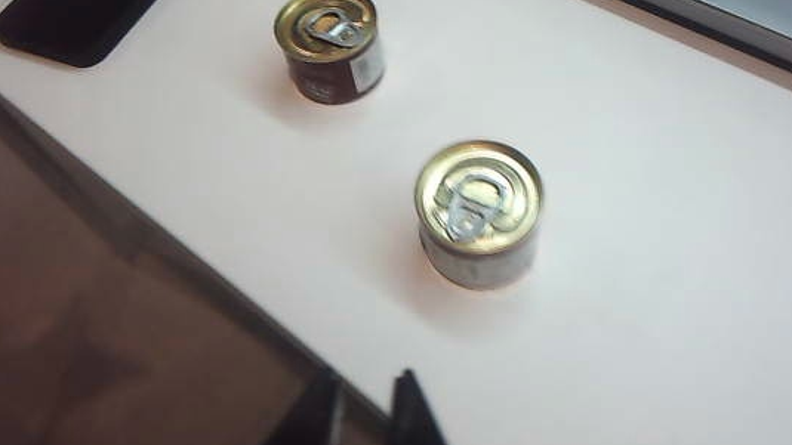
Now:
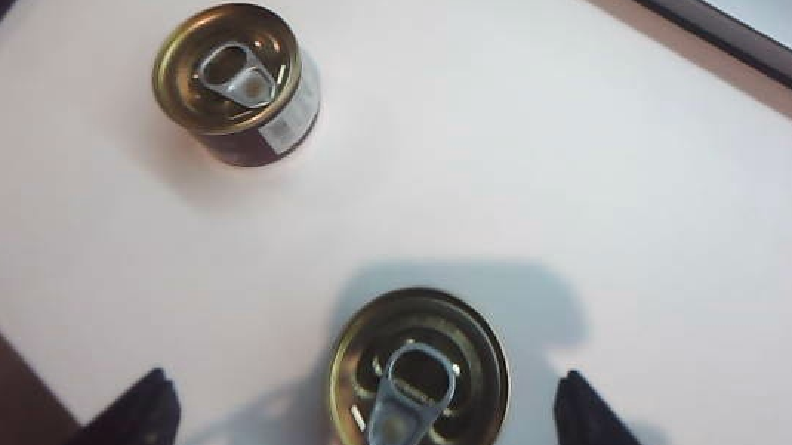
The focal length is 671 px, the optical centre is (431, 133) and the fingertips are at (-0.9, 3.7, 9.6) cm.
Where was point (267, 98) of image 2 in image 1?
[356, 40]
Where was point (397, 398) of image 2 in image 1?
[466, 205]
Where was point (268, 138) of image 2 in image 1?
[354, 73]
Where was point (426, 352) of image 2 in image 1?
[484, 179]
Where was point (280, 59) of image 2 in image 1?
[364, 21]
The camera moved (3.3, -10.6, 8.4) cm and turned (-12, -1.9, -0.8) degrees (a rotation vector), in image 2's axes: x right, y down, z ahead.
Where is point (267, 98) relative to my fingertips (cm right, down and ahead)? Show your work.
Same point in image 1: (356, 40)
Lens distortion: small
With the camera's turn undone = (356, 40) rotated by (12, 1.9, 0.8) degrees = (378, -110)
Disparity in y = -110 - 98 = -208 px
Pixels from centre = -110 - 133 = -243 px
Depth = (focal length × move down - pixels from centre × move ahead) / disparity = (671 × (-10.6) - (-243) × 8.4) / (-208) = (-7112.6 - (-2041.2)) / (-208) = -5071.4 / (-208) = 24.4 cm
Right of the camera = (x - centre x) × depth / focal length = (267 - 431) × 24.4 / 671 = -6.0 cm
Down from the camera = (y - centre y) × depth / focal length = (98 - 133) × 24.4 / 671 = -1.3 cm
From the fingertips = (right, down, depth) - fingertips = (-6.0, -1.3, 24.4) - (-0.9, 3.7, 9.6) = (-5.1, -5.0, 14.8) cm
Is that point where the fingertips would close? no
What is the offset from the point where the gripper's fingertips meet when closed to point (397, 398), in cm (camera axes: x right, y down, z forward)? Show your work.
Same point in image 1: (466, 205)
Lens distortion: small
With the camera's turn undone = (466, 205) rotated by (12, 1.9, 0.8) degrees = (488, 65)
Disparity in y = 65 - 398 = -333 px
Pixels from centre = 65 - 133 = -68 px
Depth = (focal length × move down - pixels from centre × move ahead) / disparity = (671 × (-10.6) - (-68) × 8.4) / (-333) = (-7112.6 - (-571.2)) / (-333) = -6541.4 / (-333) = 19.6 cm
Right of the camera = (x - centre x) × depth / focal length = (397 - 431) × 19.6 / 671 = -1.0 cm
Down from the camera = (y - centre y) × depth / focal length = (398 - 133) × 19.6 / 671 = 7.7 cm
From the fingertips = (right, down, depth) - fingertips = (-1.0, 7.7, 19.6) - (-0.9, 3.7, 9.6) = (-0.1, 4.0, 10.0) cm
Is that point where the fingertips would close? no
